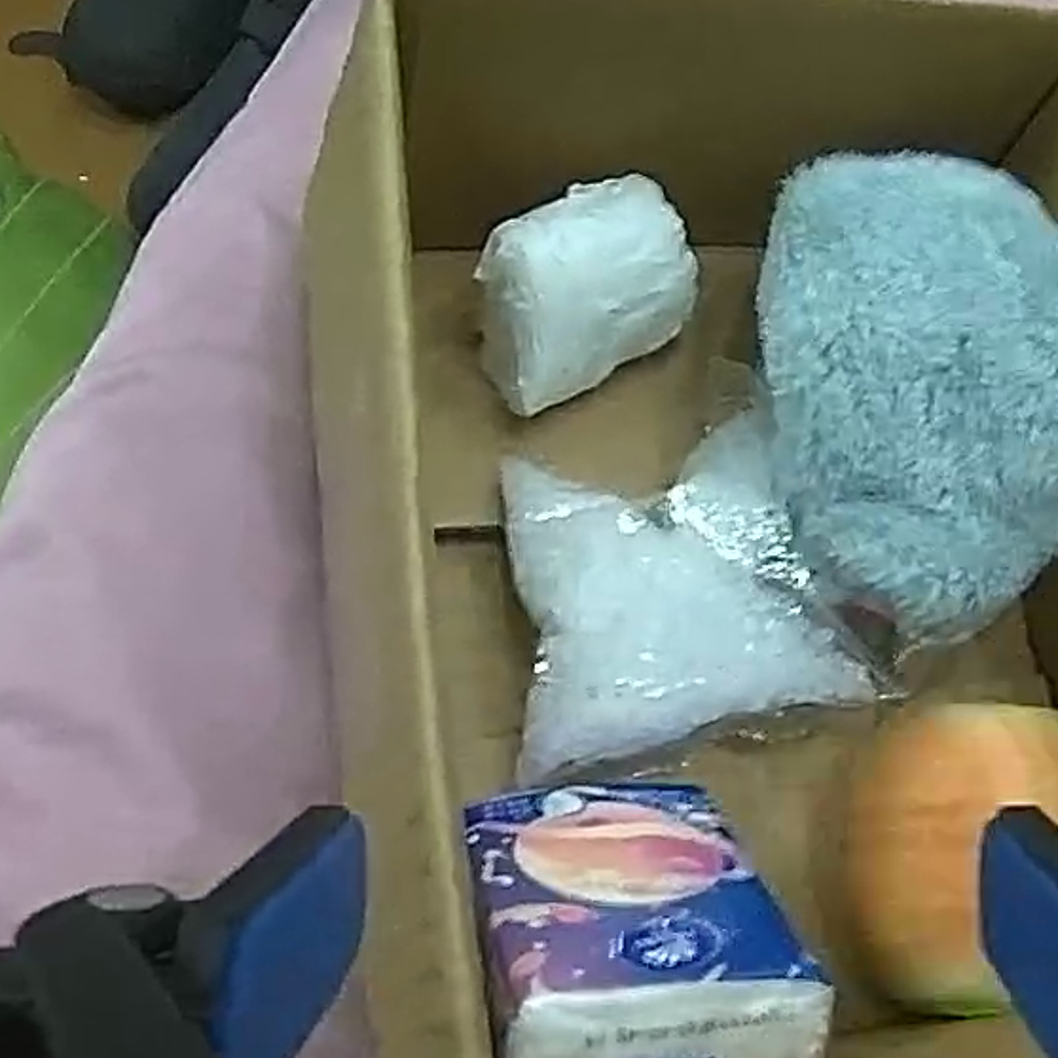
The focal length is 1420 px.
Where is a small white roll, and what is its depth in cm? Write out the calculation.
Position in the image: (588, 287)
Edges: (480, 342), (685, 234)
Span in the image = sqrt((685 - 480)^2 + (342 - 234)^2) = 232 px
True span ≈ 4.7 cm
Depth = focal length * true span / span in the image = 1420 * 4.7 / 232 = 28.8 cm
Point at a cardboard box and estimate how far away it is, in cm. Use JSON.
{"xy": [368, 446], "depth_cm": 22.1}
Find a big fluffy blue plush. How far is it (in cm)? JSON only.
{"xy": [937, 389], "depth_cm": 25.4}
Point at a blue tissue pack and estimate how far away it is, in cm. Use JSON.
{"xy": [645, 930], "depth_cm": 21.4}
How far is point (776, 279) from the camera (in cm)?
26.6
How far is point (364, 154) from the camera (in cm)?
22.8
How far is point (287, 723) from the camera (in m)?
0.269
